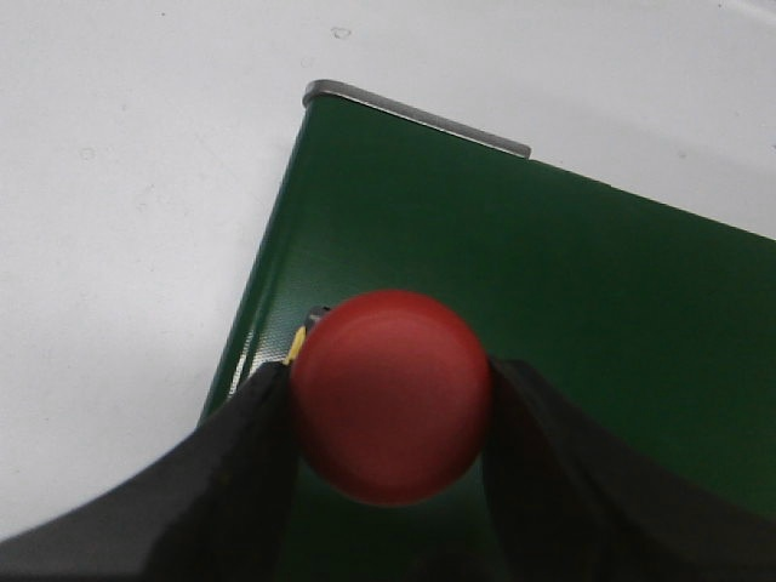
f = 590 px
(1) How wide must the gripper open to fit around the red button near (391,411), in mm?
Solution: Approx. 38 mm
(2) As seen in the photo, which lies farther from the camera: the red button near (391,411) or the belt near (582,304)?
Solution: The belt
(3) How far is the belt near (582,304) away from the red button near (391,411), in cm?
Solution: Approx. 11.4 cm
